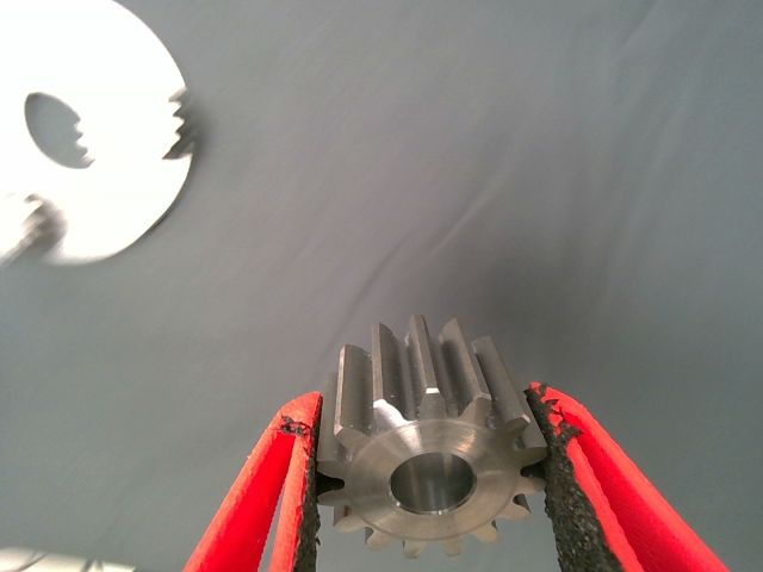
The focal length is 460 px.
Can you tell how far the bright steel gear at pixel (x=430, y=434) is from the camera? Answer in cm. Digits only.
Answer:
7.7
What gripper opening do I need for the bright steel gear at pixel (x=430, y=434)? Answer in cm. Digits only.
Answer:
4.0
